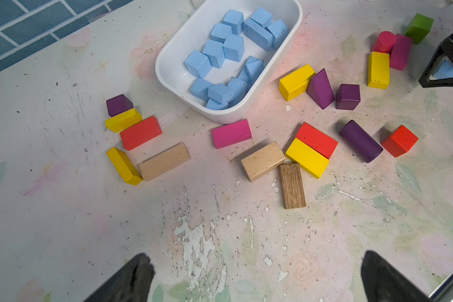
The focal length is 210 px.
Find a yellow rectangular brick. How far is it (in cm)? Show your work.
Position in the image: (292, 83)
Edges: (280, 92), (315, 72)
Span in the image = sqrt((315 - 280)^2 + (92 - 72)^2) = 40 px
True span ≈ 6.5 cm
Distance from the camera = focal length * true span / span in the image = 210 * 6.5 / 40 = 34.1 cm
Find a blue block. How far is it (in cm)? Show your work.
Position in the image: (254, 31)
Edges: (243, 23), (271, 45)
Span in the image = sqrt((271 - 243)^2 + (45 - 23)^2) = 36 px
True span ≈ 6.5 cm
Distance from the camera = focal length * true span / span in the image = 210 * 6.5 / 36 = 37.9 cm
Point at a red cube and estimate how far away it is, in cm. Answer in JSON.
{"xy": [401, 140], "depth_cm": 31.1}
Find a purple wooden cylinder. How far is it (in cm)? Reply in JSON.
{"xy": [361, 142], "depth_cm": 31.2}
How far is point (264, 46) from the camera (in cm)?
39.7
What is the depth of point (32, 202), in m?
0.335
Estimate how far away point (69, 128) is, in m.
0.376
